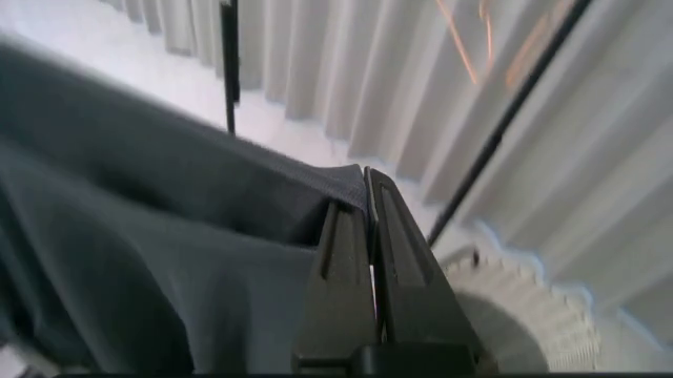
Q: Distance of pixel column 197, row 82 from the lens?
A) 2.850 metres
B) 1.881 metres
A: B
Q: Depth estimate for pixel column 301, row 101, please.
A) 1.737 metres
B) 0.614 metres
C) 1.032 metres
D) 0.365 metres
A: A
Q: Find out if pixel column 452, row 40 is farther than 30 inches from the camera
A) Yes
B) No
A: A
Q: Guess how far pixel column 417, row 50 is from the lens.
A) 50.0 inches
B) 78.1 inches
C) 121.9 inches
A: A
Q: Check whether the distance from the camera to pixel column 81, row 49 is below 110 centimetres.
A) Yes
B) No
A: B
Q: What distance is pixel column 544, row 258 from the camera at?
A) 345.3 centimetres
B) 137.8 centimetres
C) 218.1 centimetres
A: B
